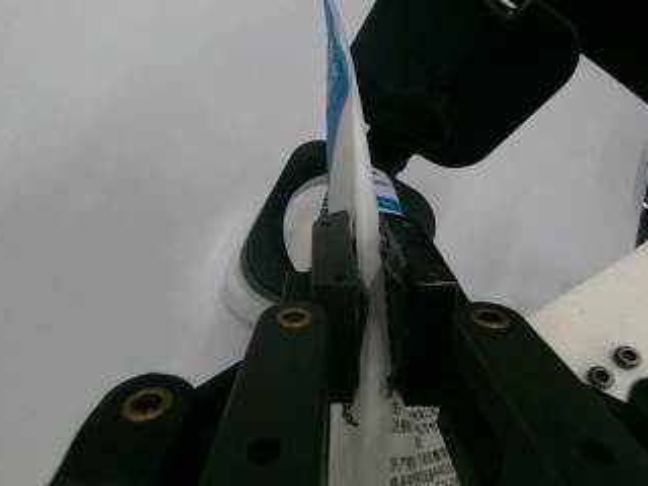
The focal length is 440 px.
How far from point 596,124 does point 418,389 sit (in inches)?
15.99

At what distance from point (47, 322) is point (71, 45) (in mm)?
161

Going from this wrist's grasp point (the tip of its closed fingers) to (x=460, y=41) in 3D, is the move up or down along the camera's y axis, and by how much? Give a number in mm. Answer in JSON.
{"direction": "up", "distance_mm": 74}

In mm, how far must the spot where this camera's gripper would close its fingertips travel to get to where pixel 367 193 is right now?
15

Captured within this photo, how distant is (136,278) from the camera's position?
0.228m

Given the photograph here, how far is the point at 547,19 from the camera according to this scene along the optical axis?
0.482 ft

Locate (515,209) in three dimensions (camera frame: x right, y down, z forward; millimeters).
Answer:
(144, -25, 332)

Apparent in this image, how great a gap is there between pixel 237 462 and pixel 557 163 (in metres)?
0.385

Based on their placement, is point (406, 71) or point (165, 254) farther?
point (165, 254)

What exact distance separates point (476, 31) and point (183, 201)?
17.1 cm

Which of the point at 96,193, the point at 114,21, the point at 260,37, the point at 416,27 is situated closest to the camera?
the point at 416,27

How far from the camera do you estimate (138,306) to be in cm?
22.4

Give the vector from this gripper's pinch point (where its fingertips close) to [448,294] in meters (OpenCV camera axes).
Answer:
(0.014, 0.007, -0.031)

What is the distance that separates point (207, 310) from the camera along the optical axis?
0.771ft

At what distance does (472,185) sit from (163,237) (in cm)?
21.9

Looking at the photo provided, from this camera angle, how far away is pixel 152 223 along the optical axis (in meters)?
0.239

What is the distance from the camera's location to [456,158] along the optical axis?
0.634 ft

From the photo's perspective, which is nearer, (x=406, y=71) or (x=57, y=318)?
(x=406, y=71)

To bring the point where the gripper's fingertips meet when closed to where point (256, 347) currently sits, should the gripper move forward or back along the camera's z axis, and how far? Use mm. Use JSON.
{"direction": "back", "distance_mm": 44}

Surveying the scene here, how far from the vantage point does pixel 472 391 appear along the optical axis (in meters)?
0.066

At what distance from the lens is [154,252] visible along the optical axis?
235 millimetres

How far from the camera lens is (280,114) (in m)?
0.287

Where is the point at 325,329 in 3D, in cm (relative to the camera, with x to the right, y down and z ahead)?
(0.0, 1.4, 7.2)

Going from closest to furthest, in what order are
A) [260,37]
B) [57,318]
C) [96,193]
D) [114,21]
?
[57,318], [96,193], [114,21], [260,37]

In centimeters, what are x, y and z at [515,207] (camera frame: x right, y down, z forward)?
(14.4, -2.7, 33.2)

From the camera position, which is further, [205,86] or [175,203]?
[205,86]

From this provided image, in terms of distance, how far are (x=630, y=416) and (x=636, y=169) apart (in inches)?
16.60
